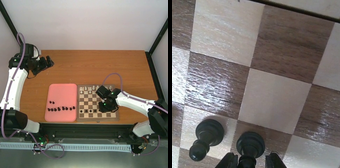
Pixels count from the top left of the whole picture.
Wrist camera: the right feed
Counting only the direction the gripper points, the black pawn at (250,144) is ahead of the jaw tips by 0.8 cm.
